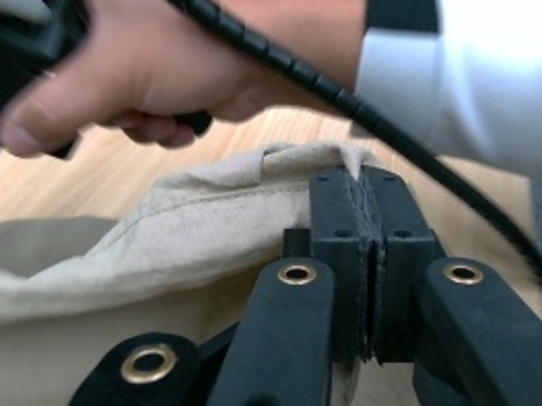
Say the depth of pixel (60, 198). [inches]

14.3

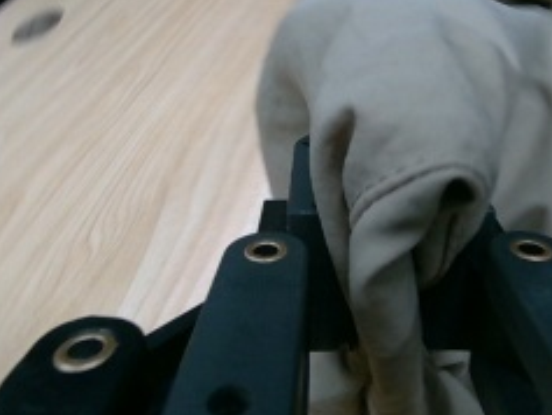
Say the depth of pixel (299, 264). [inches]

2.9

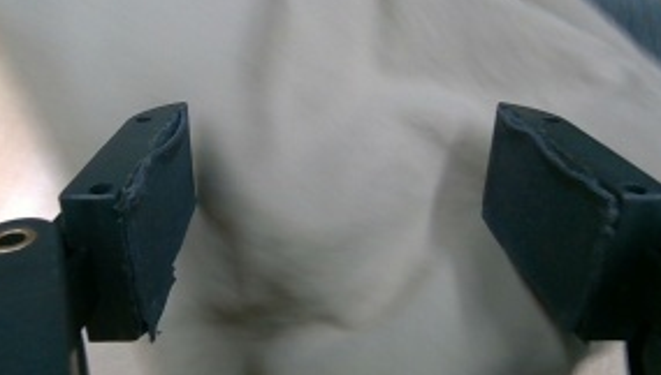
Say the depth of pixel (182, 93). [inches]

6.5

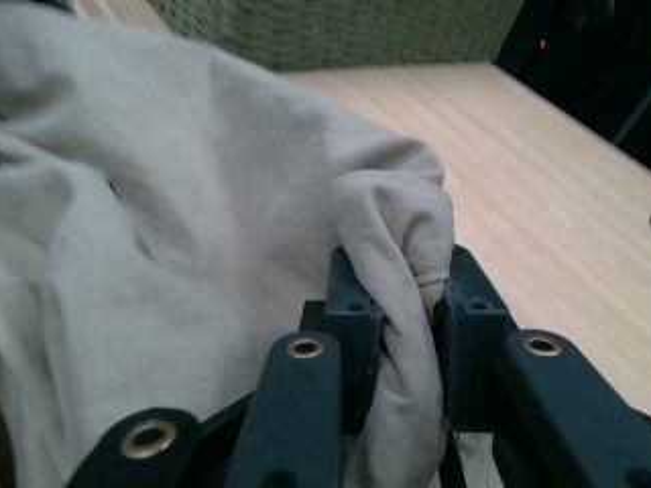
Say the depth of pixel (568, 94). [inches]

70.3

